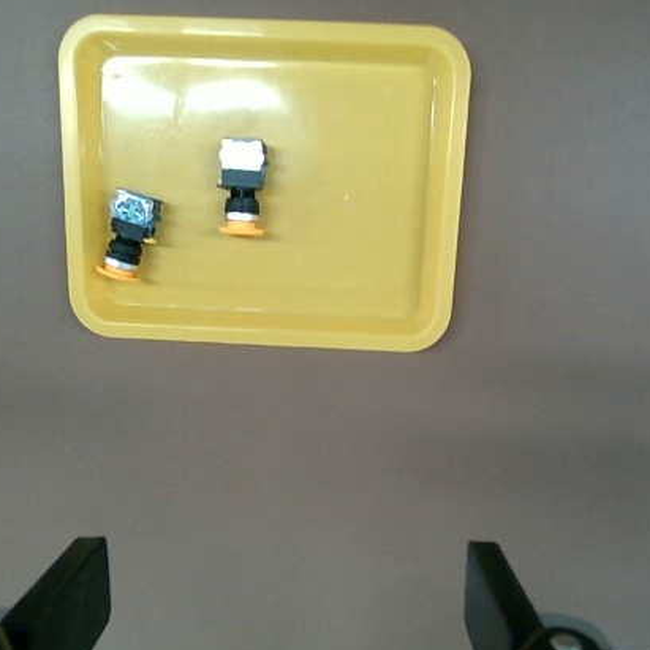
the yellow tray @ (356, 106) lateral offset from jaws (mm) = 33 to the right
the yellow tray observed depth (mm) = 524
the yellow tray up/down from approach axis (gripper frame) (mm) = 209 up
